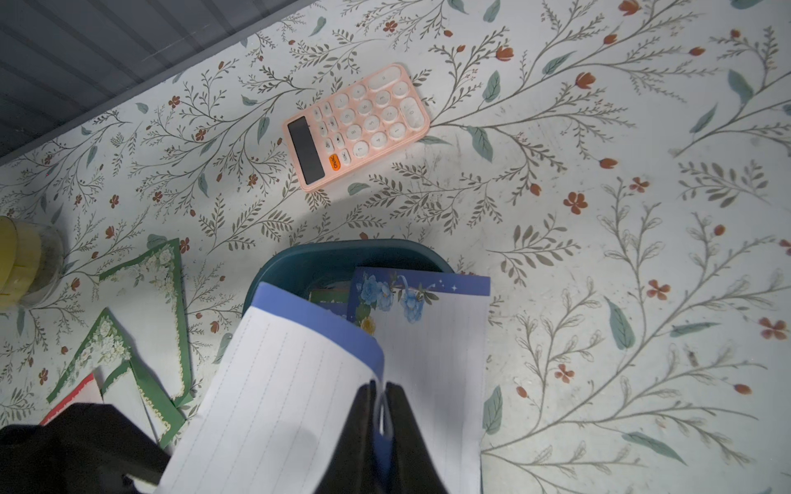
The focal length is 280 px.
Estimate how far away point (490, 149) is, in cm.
25.4
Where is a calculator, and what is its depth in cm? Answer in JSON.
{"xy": [350, 129], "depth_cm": 27.8}
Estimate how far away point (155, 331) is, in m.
0.306
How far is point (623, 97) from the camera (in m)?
0.234
